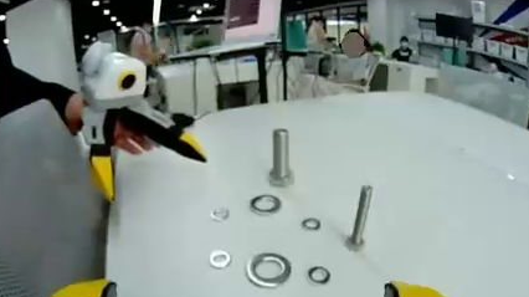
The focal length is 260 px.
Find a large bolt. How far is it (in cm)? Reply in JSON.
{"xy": [281, 177], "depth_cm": 31.3}
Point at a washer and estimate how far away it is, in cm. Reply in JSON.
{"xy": [267, 257], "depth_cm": 21.5}
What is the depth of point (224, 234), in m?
0.248
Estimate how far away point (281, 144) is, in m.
0.297
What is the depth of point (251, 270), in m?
0.204
